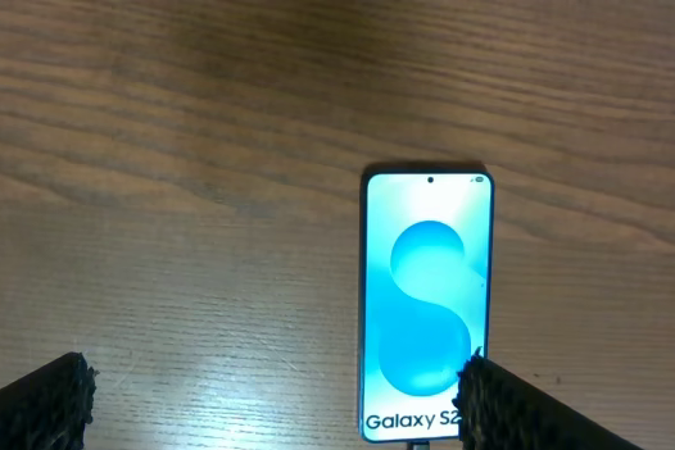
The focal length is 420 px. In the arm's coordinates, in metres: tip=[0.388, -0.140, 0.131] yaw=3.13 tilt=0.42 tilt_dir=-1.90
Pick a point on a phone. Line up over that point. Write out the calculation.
Phone: at (425, 204)
Where the gripper would land: (243, 276)
Gap right in the image ≈ 0.100 m
Gap up in the image ≈ 0.041 m
Image right, in the arm's axes = (cos(yaw), sin(yaw)) = (cos(3.13), sin(3.13)) = (-1.000, 0.012)
Image up, in the arm's axes = (-sin(yaw), cos(yaw)) = (-0.012, -1.000)
Move = gap right · image right + gap up · image up = 0.100 · (-1.000, 0.012) + 0.041 · (-0.012, -1.000) = (-0.100, -0.040) m
Target = tip + move = (0.388, -0.140) + (-0.100, -0.040) = (0.288, -0.180) m
Distance to move = √((-0.100)² + (-0.040)²) = 0.108 m
Already lined up (within 0.02 m)? 0.108 ≥ 0.02, so no
